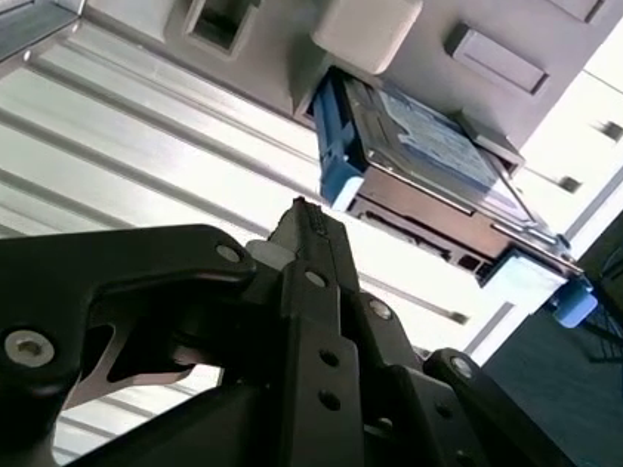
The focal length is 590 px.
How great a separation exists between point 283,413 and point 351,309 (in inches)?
1.98

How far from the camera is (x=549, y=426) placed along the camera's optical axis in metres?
1.63

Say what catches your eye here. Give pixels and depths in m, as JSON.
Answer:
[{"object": "disk", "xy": [434, 163], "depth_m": 0.246}]

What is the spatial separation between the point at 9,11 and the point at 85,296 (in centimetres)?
22.2

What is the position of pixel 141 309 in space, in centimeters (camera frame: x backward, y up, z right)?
(-10.0, -1.3, -3.0)

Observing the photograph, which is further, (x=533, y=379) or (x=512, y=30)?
(x=533, y=379)

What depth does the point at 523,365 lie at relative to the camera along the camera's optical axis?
1.53 metres

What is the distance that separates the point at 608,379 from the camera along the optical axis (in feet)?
5.13

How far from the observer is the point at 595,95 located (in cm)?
36.2

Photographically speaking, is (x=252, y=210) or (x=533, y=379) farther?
(x=533, y=379)

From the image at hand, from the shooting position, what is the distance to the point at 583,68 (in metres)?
0.35

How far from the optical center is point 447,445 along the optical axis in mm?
88

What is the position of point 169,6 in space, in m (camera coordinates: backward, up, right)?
(-0.324, 0.124, -0.078)

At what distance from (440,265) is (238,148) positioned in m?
0.16

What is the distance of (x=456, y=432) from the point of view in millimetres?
92

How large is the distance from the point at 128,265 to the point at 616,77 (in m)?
0.34

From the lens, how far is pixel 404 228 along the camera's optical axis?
223 millimetres

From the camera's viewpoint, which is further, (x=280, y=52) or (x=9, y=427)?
(x=280, y=52)
